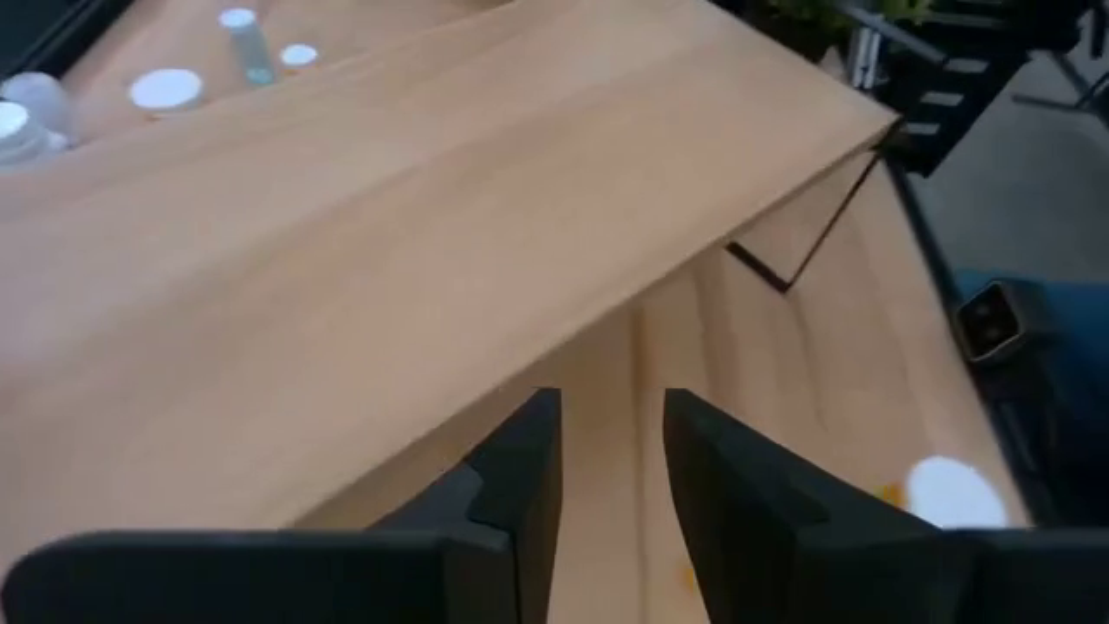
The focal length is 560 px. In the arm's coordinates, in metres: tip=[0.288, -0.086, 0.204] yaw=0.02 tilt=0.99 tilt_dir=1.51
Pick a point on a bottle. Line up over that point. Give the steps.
Bottle: pixel (32, 144)
Where the gripper would land: (568, 515)
Offset right in the picture ≈ -0.311 m
Offset up in the picture ≈ 0.230 m
Picture right, in the arm's axes = (cos(yaw), sin(yaw)) = (cos(0.02), sin(0.02)) = (1.000, 0.020)
Picture up, in the arm's axes = (-sin(yaw), cos(yaw)) = (-0.020, 1.000)
Move = offset right · picture right + offset up · picture up = -0.311 · (1.000, 0.020) + 0.230 · (-0.020, 1.000) = (-0.316, 0.224) m
Target = tip + move = (0.288, -0.086) + (-0.316, 0.224) = (-0.028, 0.138) m
Length of the move = √((-0.316)² + 0.224²) = 0.387 m
Lined up before moving (within 0.02 m)? 0.387 ≥ 0.02, so no
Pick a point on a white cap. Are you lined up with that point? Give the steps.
White cap: pixel (167, 92)
Where the gripper would land: (568, 515)
Offset right in the picture ≈ -0.261 m
Offset up in the picture ≈ 0.294 m
Picture right, in the arm's axes = (cos(yaw), sin(yaw)) = (cos(0.02), sin(0.02)) = (1.000, 0.020)
Picture up, in the arm's axes = (-sin(yaw), cos(yaw)) = (-0.020, 1.000)
Move = offset right · picture right + offset up · picture up = -0.261 · (1.000, 0.020) + 0.294 · (-0.020, 1.000) = (-0.267, 0.289) m
Target = tip + move = (0.288, -0.086) + (-0.267, 0.289) = (0.021, 0.203) m
Length of the move = √((-0.267)² + 0.289²) = 0.393 m
Lined up (within 0.02 m)? 0.393 ≥ 0.02, so no
